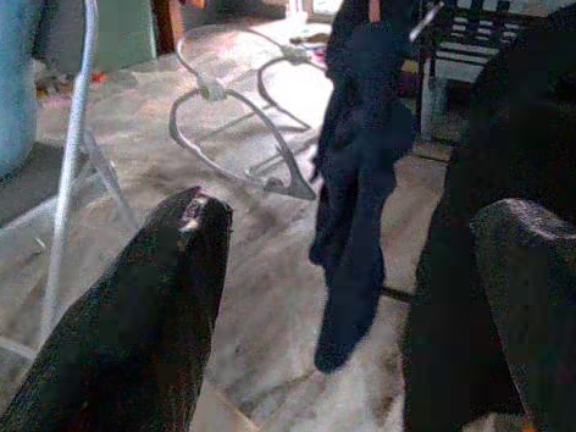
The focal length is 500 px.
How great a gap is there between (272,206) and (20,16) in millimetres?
814

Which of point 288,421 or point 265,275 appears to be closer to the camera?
point 288,421

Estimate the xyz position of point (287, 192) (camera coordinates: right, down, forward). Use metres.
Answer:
(0.000, -0.067, 1.386)

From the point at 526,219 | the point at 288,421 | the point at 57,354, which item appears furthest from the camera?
the point at 288,421

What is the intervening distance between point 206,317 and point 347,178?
337 millimetres

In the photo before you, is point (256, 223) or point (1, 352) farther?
point (256, 223)

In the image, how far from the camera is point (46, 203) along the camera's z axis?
2.547ft

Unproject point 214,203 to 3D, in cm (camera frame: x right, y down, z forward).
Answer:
(-1.4, -0.2, 9.4)

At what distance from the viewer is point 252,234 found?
131.2cm

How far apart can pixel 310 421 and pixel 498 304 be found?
87.4 cm

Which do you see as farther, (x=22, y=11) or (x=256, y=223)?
(x=256, y=223)

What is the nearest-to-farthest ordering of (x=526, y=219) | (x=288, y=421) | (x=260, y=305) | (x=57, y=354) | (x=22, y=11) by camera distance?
(x=57, y=354) < (x=526, y=219) < (x=22, y=11) < (x=288, y=421) < (x=260, y=305)

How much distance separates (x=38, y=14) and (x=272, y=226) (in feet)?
2.471

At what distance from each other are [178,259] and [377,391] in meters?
0.941

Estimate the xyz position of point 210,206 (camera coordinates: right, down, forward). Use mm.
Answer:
(-14, -2, 91)

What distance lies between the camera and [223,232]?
0.098m

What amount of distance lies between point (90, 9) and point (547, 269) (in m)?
0.805

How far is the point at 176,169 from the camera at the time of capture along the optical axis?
62.24 inches

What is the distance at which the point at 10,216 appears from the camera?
2.441ft

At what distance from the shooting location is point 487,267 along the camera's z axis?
9.4cm

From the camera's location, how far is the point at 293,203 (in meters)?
1.425

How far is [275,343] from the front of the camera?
40.57 inches

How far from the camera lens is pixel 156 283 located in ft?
0.221
